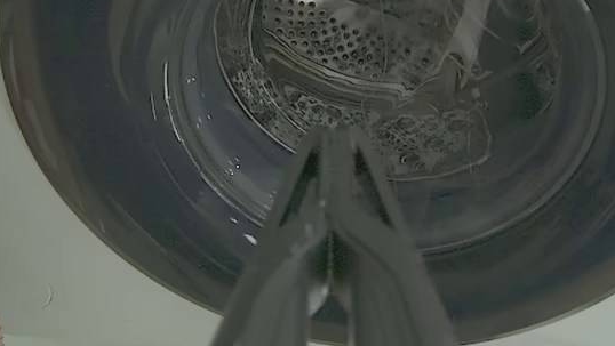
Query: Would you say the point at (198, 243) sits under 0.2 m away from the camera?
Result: nope
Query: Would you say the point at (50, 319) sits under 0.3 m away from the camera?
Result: nope
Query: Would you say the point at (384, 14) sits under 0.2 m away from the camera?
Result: nope
